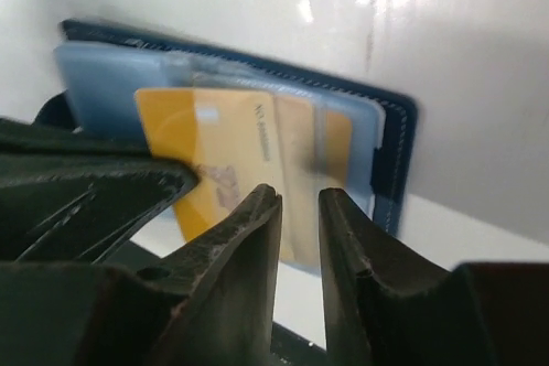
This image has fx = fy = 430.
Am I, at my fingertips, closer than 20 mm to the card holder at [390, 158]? No.
